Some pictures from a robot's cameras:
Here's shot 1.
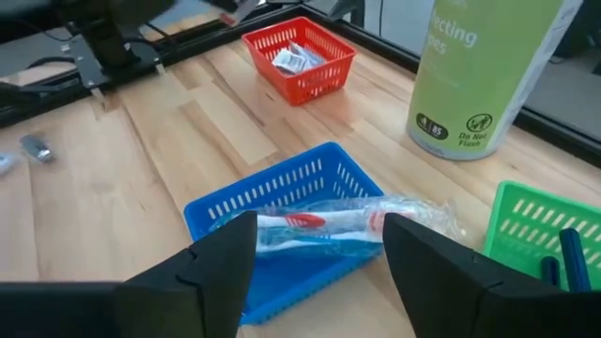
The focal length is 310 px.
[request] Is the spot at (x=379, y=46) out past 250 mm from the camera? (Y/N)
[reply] Y
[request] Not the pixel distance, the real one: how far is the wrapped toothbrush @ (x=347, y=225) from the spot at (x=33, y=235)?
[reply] 334 mm
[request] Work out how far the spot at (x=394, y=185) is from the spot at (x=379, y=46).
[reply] 284 mm
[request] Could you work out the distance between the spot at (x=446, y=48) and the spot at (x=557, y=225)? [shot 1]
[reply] 176 mm
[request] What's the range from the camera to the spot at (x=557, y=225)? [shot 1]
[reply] 248 mm
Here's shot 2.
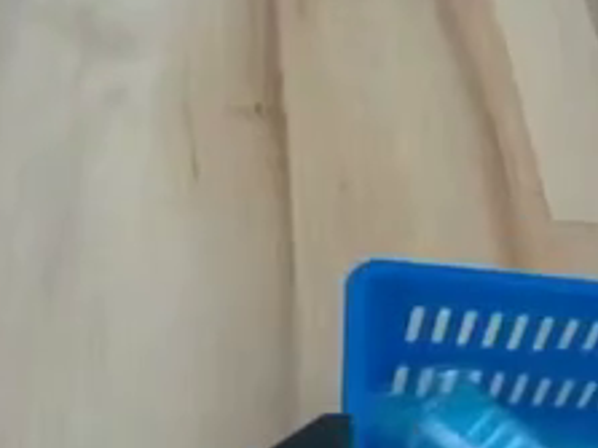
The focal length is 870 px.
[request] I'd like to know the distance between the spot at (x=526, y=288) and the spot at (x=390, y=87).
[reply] 142 mm
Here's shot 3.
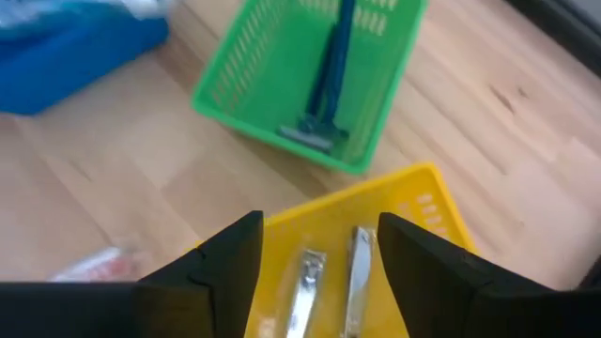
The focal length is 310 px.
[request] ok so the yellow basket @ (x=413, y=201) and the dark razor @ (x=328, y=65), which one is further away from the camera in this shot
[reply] the dark razor
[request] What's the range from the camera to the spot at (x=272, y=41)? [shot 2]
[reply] 349 mm
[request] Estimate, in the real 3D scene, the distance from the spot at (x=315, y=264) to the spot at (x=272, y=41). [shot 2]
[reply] 106 mm
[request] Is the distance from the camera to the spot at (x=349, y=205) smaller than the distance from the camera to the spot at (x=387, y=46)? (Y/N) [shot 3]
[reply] Y
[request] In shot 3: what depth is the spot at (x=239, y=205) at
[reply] 225 mm
